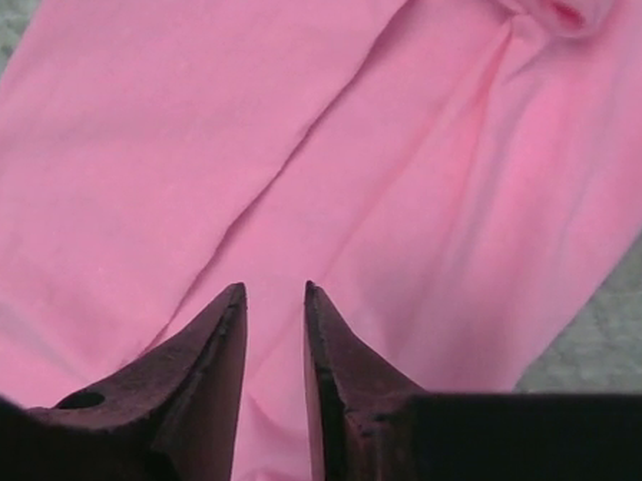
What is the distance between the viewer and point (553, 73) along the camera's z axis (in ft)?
0.674

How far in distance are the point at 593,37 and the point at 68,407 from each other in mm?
203

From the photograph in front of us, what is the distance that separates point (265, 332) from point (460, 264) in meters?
0.085

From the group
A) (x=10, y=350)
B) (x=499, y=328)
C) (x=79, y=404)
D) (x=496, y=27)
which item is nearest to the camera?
(x=79, y=404)

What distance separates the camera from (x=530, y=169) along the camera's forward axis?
214 mm

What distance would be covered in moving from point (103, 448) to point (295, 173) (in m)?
0.177

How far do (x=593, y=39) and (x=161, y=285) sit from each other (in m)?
0.190

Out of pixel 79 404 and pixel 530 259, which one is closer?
pixel 79 404

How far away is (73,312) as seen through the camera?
0.808 ft

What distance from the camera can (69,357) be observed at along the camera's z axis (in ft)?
0.828

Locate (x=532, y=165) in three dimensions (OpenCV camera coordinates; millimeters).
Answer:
(79, -28, 214)

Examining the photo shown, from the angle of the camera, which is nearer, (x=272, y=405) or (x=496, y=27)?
(x=496, y=27)

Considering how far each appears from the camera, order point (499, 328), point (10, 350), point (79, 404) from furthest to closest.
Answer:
1. point (10, 350)
2. point (499, 328)
3. point (79, 404)

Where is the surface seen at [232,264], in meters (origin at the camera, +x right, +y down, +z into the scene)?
(-0.037, 0.010, 0.233)

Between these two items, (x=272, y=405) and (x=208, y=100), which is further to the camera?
(x=272, y=405)

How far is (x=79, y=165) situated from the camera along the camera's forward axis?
22.7cm

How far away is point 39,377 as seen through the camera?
0.256 metres

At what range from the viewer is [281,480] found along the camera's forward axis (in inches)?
9.44

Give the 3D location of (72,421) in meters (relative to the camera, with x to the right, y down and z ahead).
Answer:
(-0.027, 0.020, 0.061)

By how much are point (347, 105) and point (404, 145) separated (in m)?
0.027

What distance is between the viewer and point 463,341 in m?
0.232

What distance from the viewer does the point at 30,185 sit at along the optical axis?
231 millimetres

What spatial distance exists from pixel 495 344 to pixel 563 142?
83 millimetres
